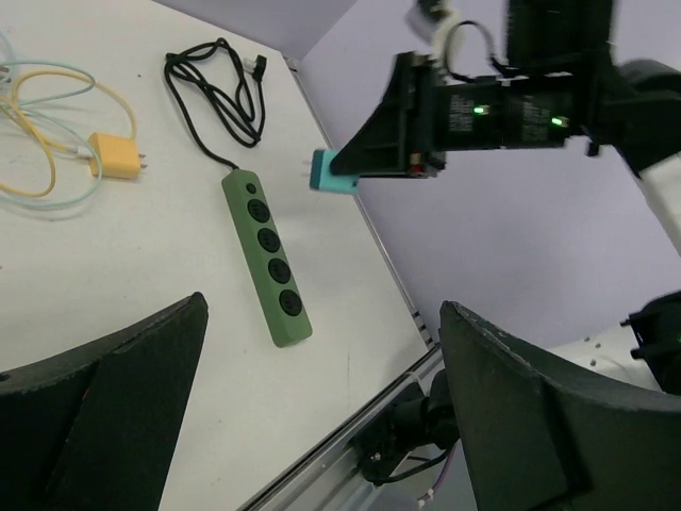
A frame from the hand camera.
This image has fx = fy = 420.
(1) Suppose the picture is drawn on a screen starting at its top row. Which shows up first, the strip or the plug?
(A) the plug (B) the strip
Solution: (A)
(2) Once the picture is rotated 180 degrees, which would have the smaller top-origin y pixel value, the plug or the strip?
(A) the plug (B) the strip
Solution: (B)
